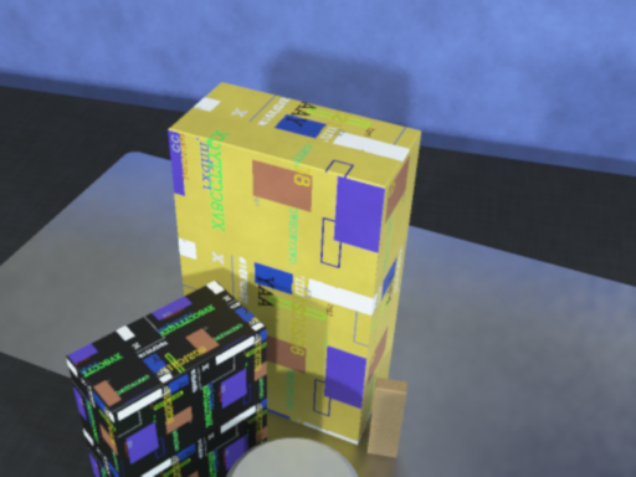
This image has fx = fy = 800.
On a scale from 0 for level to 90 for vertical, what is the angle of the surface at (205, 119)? About 0 degrees
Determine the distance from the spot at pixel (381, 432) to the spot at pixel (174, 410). About 6.6 inches
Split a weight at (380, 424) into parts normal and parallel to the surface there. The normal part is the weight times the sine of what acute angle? About 0 degrees
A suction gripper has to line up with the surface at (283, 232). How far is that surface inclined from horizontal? About 90 degrees
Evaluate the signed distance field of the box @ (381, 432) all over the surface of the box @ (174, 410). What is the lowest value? About 2.8 inches
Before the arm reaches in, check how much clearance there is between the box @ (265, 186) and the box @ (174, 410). About 1.0 inches
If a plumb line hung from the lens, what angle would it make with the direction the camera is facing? About 51 degrees
